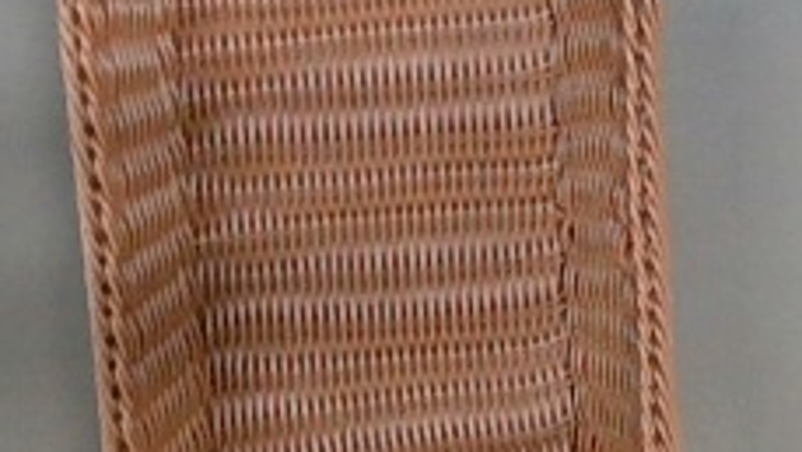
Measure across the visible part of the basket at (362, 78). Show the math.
Real span ~ 24.2 cm
Opposite edges: (88, 269), (664, 230)
Apparent span = sqrt((664 - 88)**2 + (269 - 230)**2) = 577 px
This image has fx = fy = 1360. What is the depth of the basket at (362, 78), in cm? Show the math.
Depth = focal length * real span / apparent span = 1360 * 24.2 / 577 = 57.0 cm
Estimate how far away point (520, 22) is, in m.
0.611
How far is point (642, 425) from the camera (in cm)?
59.1
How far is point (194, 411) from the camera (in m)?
0.627
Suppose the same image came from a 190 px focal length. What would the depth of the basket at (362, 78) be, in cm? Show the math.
Depth = focal length * real span / apparent span = 190 * 24.2 / 577 = 8.0 cm
